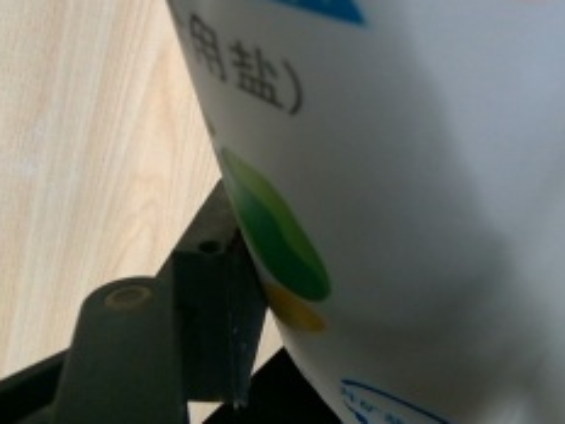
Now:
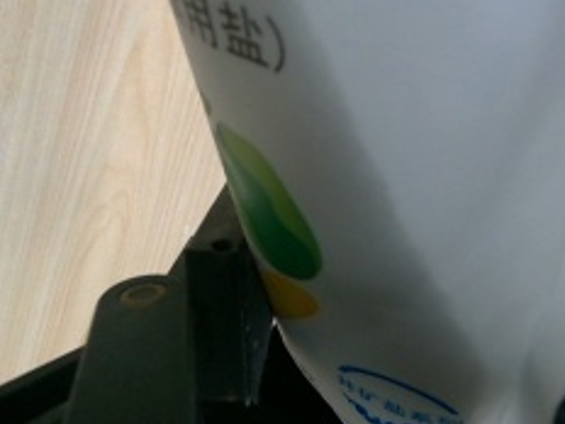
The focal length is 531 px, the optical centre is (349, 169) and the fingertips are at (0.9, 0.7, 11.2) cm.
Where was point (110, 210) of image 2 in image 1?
[140, 220]
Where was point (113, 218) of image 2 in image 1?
[143, 227]
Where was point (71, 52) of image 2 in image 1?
[99, 64]
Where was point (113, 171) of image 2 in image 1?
[142, 181]
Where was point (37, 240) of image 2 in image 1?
[71, 251]
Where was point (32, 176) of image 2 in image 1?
[65, 189]
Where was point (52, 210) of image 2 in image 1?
[84, 222]
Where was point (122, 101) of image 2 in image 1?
[150, 110]
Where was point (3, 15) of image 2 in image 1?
[33, 30]
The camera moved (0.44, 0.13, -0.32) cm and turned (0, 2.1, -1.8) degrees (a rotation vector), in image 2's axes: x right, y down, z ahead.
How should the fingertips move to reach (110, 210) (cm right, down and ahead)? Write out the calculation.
Match in image 1: (140, 220)
Lens distortion: small
Corrected for the turn = (140, 220) rotated by (0, -2.1, 1.8) degrees = (116, 214)
Parallax in x = 116 - 110 = 6 px, too small to triangulate
Depth ~ 25.4 cm
Right of the camera = (x - centre x) * depth / focal length = (110 - 349) * 25.4 / 531 = -11.4 cm
Down from the camera = (y - centre y) * depth / focal length = (210 - 169) * 25.4 / 531 = 2.0 cm
Offset = (right, down, depth) - fingertips = (-11.4, 2.0, 25.4) - (0.9, 0.7, 11.2) = (-12.3, 1.3, 14.2) cm
Between the fingers? no
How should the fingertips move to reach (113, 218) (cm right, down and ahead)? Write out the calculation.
Match in image 1: (143, 227)
Lens distortion: small
Corrected for the turn = (143, 227) rotated by (0, -2.1, 1.8) degrees = (119, 221)
Parallax in x = 119 - 113 = 6 px, too small to triangulate
Depth ~ 25.8 cm
Right of the camera = (x - centre x) * depth / focal length = (113 - 349) * 25.8 / 531 = -11.5 cm
Down from the camera = (y - centre y) * depth / focal length = (218 - 169) * 25.8 / 531 = 2.4 cm
Offset = (right, down, depth) - fingertips = (-11.5, 2.4, 25.8) - (0.9, 0.7, 11.2) = (-12.4, 1.7, 14.6) cm
Between the fingers? no
